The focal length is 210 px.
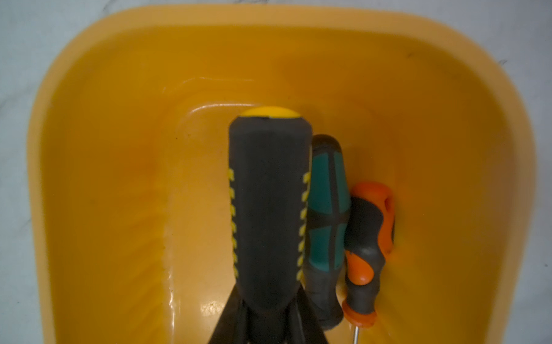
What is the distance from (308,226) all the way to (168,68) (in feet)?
0.299

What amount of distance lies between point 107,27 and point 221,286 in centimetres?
14.0

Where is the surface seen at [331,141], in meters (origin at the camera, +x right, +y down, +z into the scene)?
(0.026, -0.014, 0.101)

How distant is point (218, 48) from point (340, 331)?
168 mm

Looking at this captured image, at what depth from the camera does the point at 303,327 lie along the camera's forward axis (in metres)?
0.066

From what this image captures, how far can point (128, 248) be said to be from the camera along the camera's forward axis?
4.28 inches

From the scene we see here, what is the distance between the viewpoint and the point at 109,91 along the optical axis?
0.079 m

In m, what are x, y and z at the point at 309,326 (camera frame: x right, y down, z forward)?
(0.011, 0.046, 0.066)

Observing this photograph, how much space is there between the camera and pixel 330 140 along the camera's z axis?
101 millimetres

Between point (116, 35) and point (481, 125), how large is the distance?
119mm

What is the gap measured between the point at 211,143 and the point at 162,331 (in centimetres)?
12.5

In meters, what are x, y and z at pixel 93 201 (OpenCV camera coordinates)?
(-0.082, 0.012, 0.088)

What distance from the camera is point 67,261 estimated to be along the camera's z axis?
0.079m

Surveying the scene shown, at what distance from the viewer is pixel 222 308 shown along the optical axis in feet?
0.463

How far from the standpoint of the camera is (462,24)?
0.118 metres

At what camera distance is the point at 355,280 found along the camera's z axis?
0.114m

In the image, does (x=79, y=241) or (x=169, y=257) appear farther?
(x=169, y=257)

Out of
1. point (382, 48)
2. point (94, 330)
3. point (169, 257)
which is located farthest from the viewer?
point (169, 257)

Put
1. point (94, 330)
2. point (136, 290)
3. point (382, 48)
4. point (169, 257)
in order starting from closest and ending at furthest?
point (382, 48) < point (94, 330) < point (136, 290) < point (169, 257)

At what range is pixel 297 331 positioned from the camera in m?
0.067

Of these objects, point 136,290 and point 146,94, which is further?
point 136,290

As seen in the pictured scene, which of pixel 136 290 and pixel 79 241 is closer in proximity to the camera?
pixel 79 241
